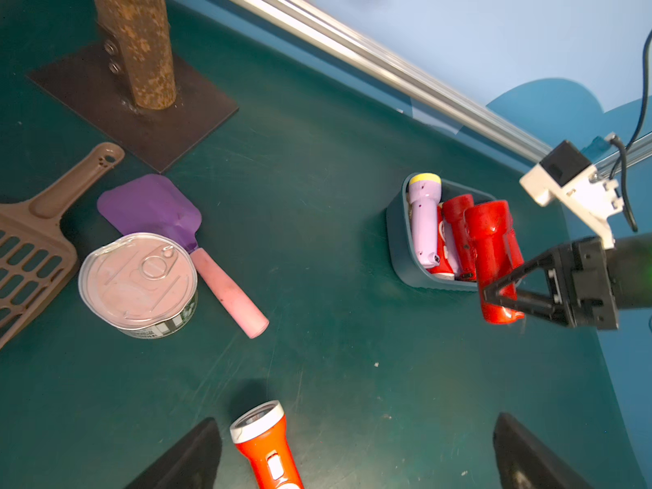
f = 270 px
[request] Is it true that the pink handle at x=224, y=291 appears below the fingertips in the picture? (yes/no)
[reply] no
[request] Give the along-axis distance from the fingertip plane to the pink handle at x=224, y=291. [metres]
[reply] 0.171 m
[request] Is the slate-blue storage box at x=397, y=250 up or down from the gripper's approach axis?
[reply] down
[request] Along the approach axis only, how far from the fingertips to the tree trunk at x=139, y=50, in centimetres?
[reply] 25.2 cm
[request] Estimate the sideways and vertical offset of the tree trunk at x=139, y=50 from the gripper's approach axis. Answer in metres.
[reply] left 0.205 m and up 0.137 m
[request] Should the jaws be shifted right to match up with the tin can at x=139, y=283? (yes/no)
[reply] no
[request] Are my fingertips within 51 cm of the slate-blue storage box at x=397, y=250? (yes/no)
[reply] yes
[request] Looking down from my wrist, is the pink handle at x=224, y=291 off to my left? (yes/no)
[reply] yes
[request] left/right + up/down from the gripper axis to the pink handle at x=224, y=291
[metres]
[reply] left 0.134 m and down 0.064 m
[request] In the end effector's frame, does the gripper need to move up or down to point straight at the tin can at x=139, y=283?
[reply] down
